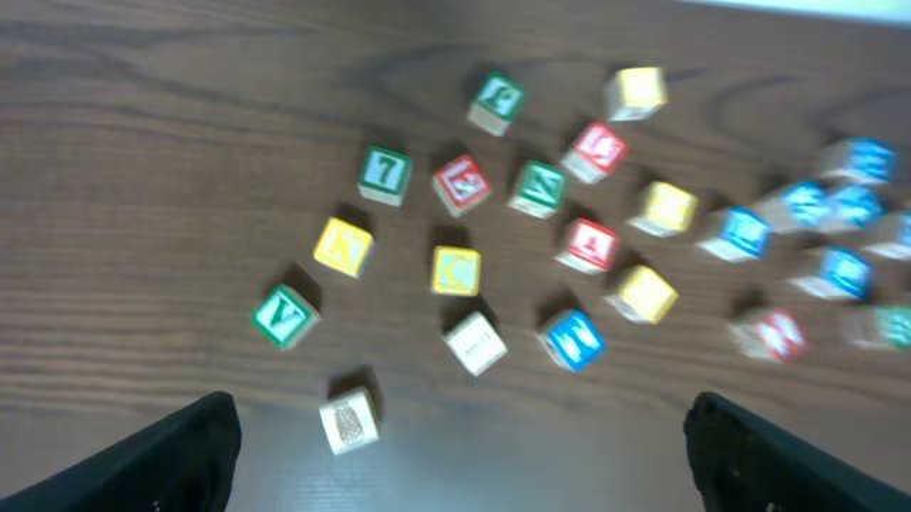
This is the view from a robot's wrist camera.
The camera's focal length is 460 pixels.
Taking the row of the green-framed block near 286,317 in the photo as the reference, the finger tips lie below it.
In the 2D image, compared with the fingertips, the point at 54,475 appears lower.
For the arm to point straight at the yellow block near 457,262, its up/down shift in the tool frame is 7 cm down.
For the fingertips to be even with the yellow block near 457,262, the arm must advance 21 cm.
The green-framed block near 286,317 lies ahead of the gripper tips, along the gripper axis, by 18 cm.
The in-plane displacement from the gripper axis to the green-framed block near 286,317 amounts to 11 cm left and 9 cm down.
